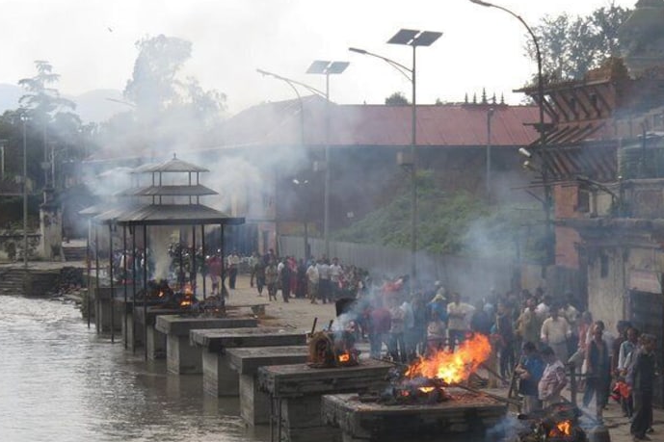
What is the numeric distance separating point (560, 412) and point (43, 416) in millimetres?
13686

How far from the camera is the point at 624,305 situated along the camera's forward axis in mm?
22770

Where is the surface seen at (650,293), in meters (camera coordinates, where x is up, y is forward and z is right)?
(-1.21, 21.98, 5.32)

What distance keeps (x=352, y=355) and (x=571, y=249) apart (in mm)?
22984

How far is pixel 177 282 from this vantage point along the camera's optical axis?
44.7 metres

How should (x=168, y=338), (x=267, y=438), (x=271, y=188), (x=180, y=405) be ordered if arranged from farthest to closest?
1. (x=271, y=188)
2. (x=168, y=338)
3. (x=180, y=405)
4. (x=267, y=438)

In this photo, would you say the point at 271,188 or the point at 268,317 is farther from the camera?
the point at 271,188

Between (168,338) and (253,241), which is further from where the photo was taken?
(253,241)

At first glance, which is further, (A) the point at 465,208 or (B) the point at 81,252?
(B) the point at 81,252

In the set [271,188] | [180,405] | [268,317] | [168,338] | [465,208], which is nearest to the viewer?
[180,405]

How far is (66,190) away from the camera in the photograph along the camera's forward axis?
2905 inches

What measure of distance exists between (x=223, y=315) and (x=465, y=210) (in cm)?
2122

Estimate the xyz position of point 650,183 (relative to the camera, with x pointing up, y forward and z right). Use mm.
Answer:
(651, 22837, 5528)

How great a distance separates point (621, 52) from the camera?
50.0 metres

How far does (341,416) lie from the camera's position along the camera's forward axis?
51.2ft

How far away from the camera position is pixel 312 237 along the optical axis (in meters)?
57.2

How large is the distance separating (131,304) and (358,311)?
956 centimetres

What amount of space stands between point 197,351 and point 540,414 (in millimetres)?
16754

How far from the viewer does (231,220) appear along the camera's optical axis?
33695 mm

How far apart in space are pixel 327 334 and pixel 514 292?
36.4 ft

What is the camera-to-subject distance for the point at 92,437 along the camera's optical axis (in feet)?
71.9

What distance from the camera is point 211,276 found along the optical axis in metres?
47.7

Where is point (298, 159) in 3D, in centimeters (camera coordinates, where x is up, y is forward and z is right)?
(287, 6114, -157)
